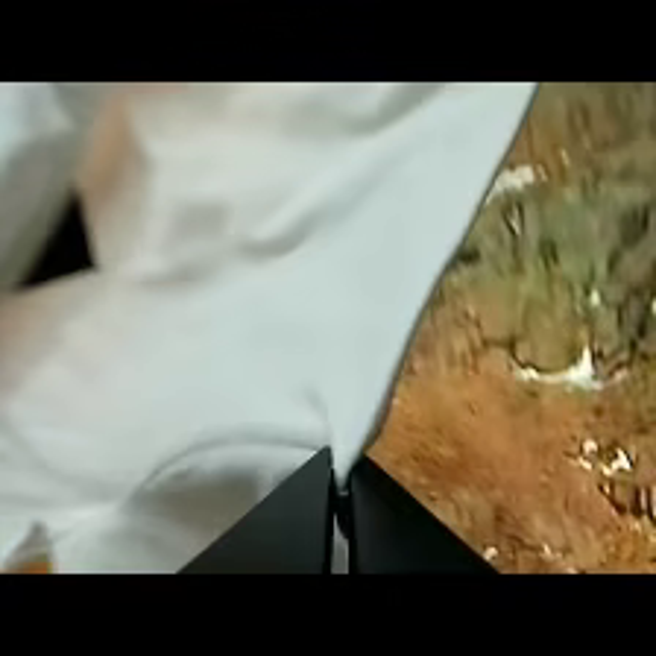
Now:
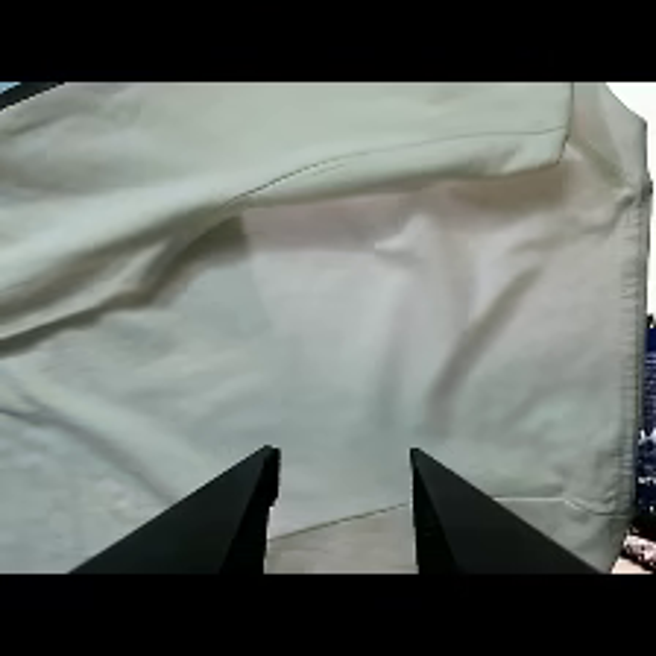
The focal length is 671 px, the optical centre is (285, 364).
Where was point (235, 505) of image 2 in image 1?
on the gripper
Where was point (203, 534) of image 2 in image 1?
on the gripper
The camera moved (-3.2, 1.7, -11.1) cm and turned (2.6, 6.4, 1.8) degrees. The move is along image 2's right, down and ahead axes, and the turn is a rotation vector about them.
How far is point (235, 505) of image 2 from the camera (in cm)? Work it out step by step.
Match in image 1: it moves with the camera, so can't triangulate
Estimated depth ≈ 12.9 cm
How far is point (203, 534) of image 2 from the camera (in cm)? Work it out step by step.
Match in image 1: it moves with the camera, so can't triangulate
Estimated depth ≈ 11.6 cm
